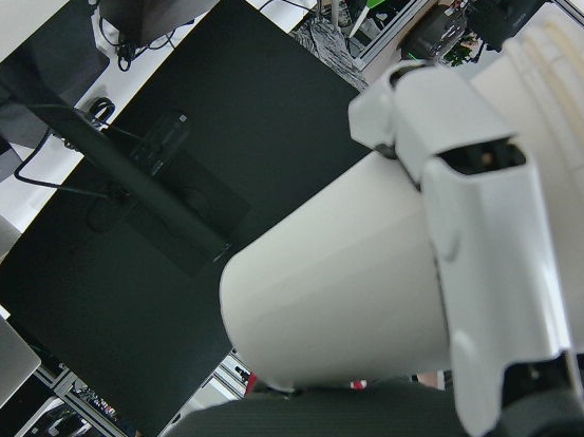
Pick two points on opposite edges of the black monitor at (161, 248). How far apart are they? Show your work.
Physical size ≈ 51.1 cm
Edge pixels: (68, 364), (315, 58)
Size in pixels = √((315 − 68)² + (364 − 58)²) = 393 px
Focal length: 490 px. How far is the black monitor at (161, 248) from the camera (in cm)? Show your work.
Depth = focal length × physical size ÷ size in pixels = 490 × 51.1 ÷ 393 = 63.7 cm
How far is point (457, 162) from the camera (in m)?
0.084
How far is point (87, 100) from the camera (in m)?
0.725
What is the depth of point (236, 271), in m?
0.134
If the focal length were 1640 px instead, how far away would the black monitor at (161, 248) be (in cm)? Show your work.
Depth = focal length × physical size ÷ size in pixels = 1640 × 51.1 ÷ 393 = 213.2 cm
